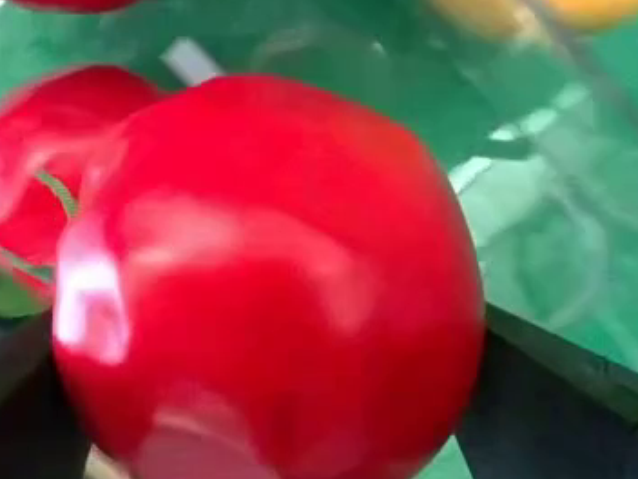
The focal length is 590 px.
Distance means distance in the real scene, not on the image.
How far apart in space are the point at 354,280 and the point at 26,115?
0.093m

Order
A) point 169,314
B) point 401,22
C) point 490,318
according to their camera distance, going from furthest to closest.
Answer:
point 401,22 > point 490,318 > point 169,314

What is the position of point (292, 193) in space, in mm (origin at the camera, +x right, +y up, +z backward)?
(-3, 6, -72)

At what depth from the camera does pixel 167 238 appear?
0.069 meters

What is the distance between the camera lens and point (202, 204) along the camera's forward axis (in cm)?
7.0

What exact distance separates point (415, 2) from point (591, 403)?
0.406ft

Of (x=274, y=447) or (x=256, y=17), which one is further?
(x=256, y=17)

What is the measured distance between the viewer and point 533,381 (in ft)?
0.263

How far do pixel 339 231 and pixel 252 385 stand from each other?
2.1 cm

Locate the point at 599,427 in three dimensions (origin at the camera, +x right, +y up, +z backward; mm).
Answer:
(30, -20, -70)

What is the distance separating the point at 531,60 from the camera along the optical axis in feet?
0.550

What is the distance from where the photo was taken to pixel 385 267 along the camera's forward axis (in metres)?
0.073

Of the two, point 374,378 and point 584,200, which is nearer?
point 374,378

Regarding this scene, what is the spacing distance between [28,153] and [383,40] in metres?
0.101

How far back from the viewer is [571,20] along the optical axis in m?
0.124

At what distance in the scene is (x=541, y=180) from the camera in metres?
0.180

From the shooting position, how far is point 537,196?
0.597 ft

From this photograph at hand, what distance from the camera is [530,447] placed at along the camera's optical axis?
0.268 ft

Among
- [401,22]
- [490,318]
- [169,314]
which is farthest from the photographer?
[401,22]

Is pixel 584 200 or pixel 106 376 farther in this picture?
pixel 584 200

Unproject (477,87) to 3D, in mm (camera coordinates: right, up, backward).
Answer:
(43, 42, -171)
